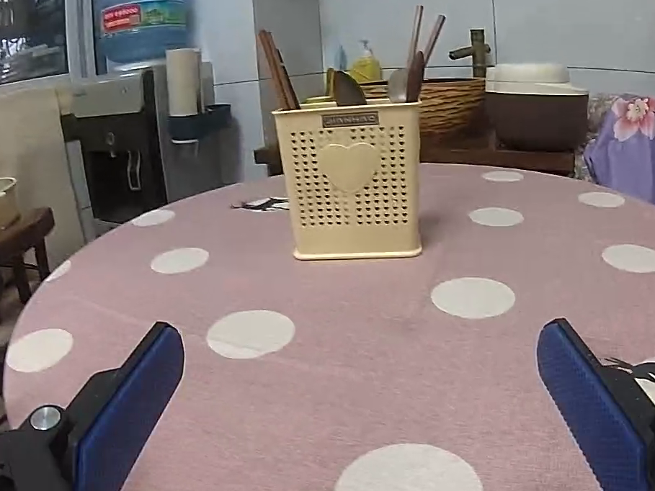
**Question:** For the pink polka-dot cloth seen at (360,469) to reach the basket seen at (349,160), which depth direction relative to the camera is needed: farther or closer? Format: JSON
**Answer:** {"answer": "farther"}

**Question:** I'm curious, is the basket seen at (349,160) narrower than 320 mm? Format: JSON
**Answer:** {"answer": true}

**Question:** On the screen, to get to the pink polka-dot cloth seen at (360,469), which vertical direction does the basket seen at (349,160) need to take? Format: JSON
**Answer:** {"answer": "down"}

